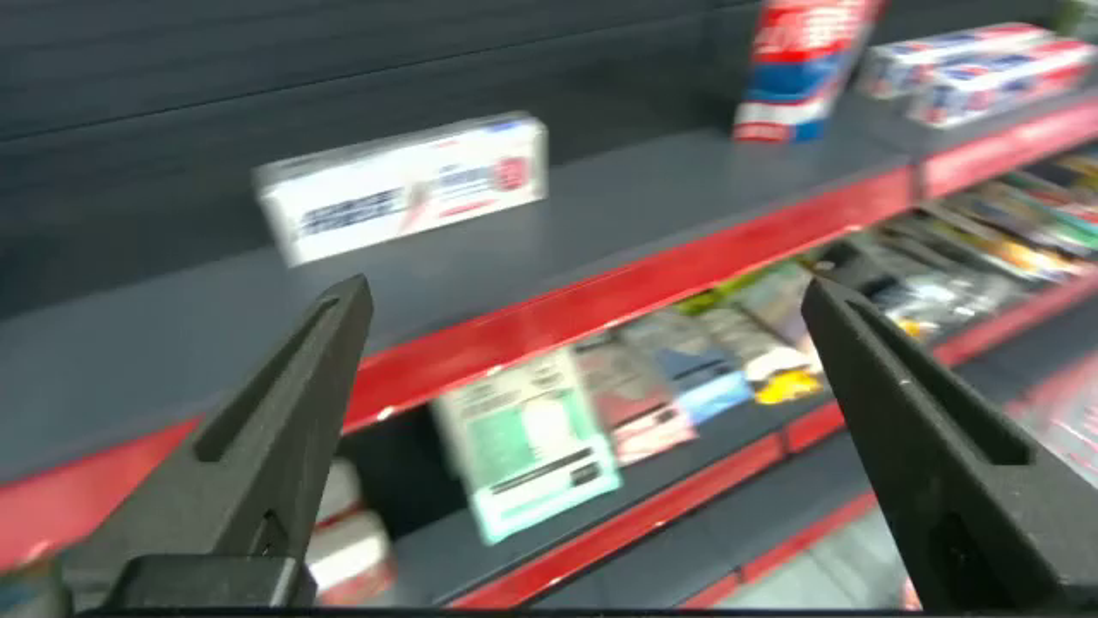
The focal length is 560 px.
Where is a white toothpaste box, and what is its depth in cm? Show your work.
Pixel: (404, 186)
Opposite edges: (396, 138), (419, 231)
Size in the image = √((419 − 396)² + (231 − 138)²) = 96 px
True size ≈ 7.0 cm
Depth = focal length × true size ÷ size in the image = 560 × 7.0 ÷ 96 = 40.8 cm
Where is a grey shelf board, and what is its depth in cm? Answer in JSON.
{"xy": [153, 359], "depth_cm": 36.0}
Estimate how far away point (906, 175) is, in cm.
48.8
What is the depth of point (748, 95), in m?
0.489
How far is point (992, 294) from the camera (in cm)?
94.8
